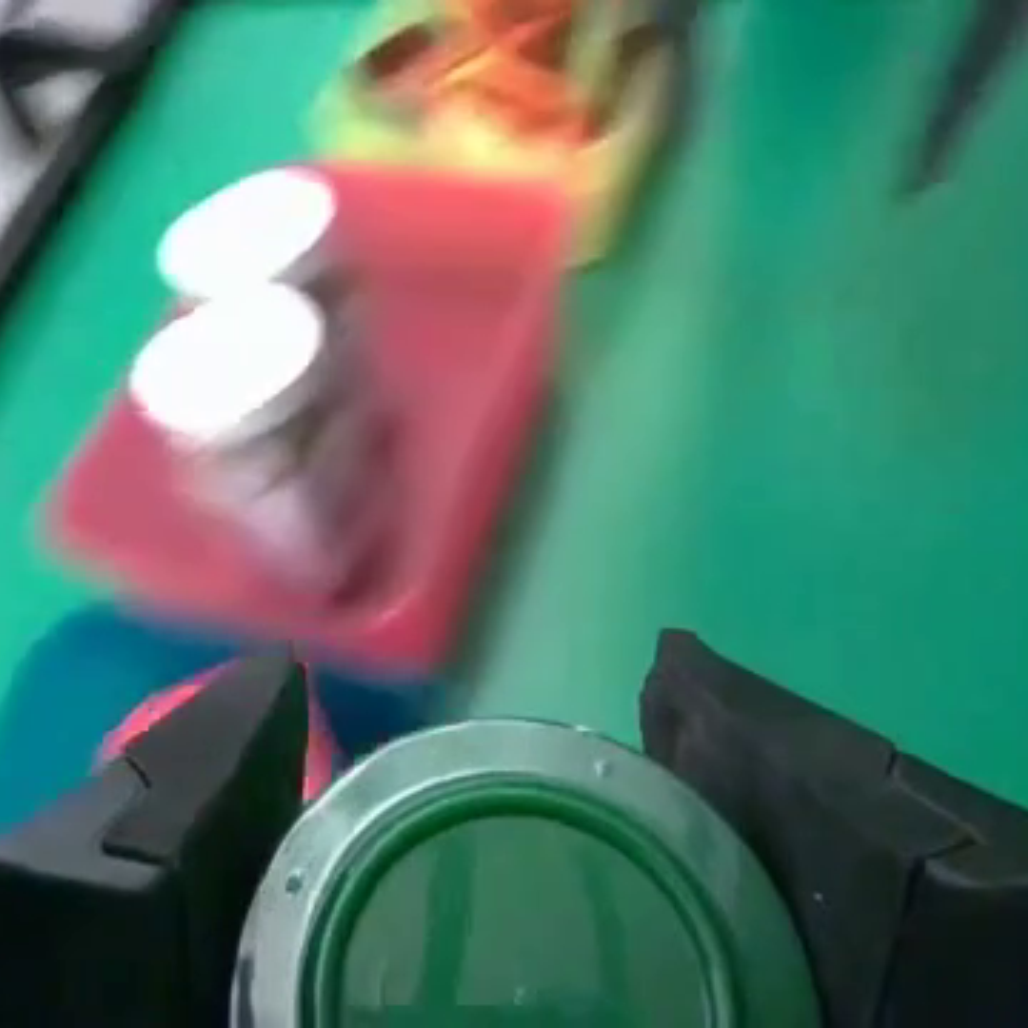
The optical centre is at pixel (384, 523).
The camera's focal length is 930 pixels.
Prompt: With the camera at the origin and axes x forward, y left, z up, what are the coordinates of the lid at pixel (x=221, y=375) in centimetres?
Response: (26.2, 4.7, 4.2)

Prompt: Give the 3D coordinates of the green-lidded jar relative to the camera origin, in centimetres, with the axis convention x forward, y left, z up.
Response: (7.3, -1.0, -2.8)

